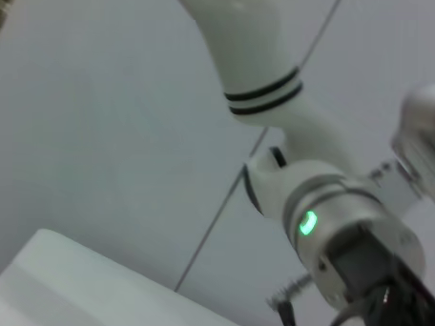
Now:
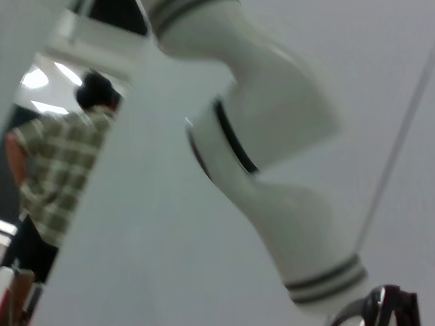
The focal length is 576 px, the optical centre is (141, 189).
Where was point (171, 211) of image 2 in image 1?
[117, 17]
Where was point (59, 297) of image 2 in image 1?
out of view
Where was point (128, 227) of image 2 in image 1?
[70, 30]
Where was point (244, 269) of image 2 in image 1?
[186, 86]
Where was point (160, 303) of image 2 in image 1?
[98, 113]
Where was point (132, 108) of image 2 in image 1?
out of view
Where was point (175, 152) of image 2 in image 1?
out of view
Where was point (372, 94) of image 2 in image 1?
out of view
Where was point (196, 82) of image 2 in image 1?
out of view
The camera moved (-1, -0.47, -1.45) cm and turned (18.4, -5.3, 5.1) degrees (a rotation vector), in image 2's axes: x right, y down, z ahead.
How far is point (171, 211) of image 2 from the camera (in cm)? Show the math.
Same point in image 1: (117, 17)
Lens distortion: small
Without the rotation = (117, 17) rotated by (-18.4, 5.3, -5.1) degrees = (164, 207)
Parallax in x = 164 − 171 = -7 px, too small to triangulate
Depth ≈ 82.0 cm
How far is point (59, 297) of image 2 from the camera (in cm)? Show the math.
Same point in image 1: out of view, so can't triangulate
Depth ≈ 83.0 cm
